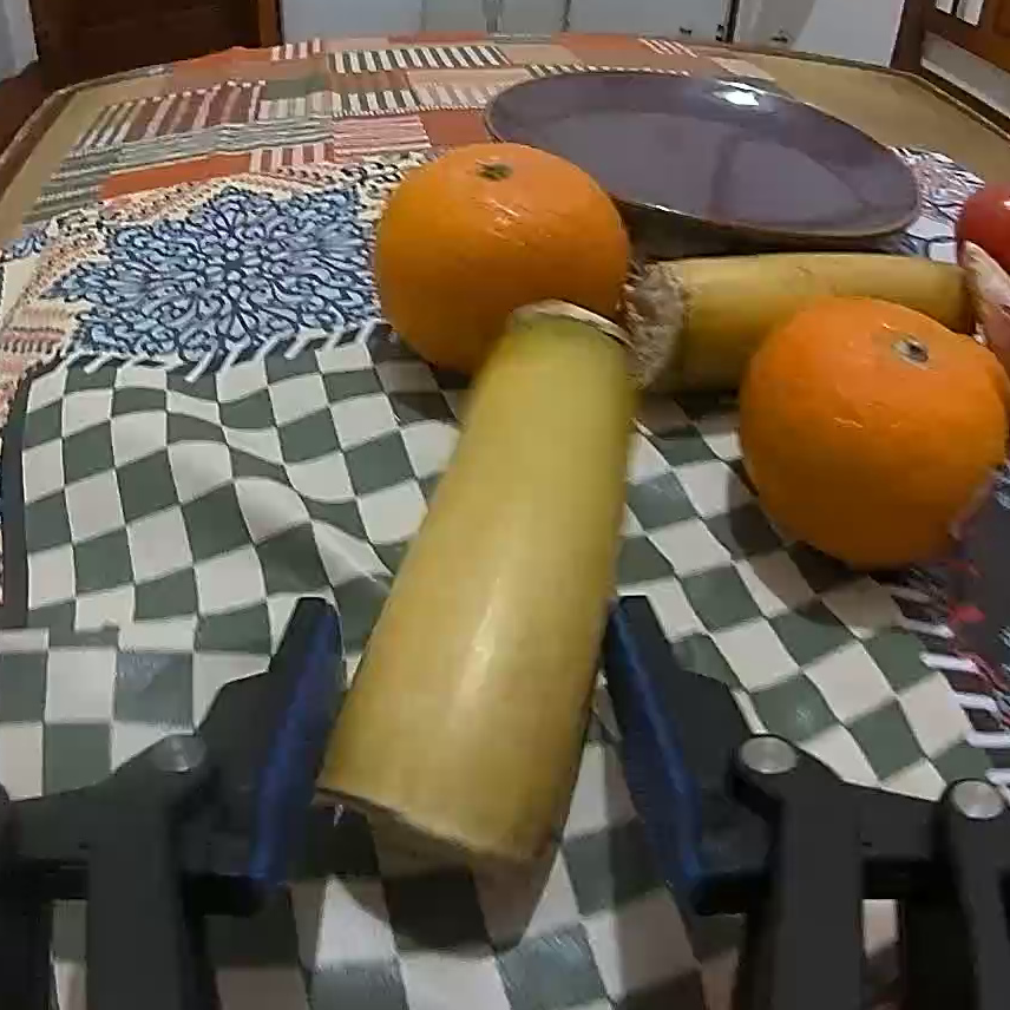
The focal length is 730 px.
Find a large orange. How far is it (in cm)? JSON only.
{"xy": [485, 234], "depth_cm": 16.3}
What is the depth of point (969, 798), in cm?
6.2
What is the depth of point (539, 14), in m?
1.61
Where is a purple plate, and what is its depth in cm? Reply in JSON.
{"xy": [721, 153], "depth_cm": 30.9}
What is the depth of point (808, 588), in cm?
14.4
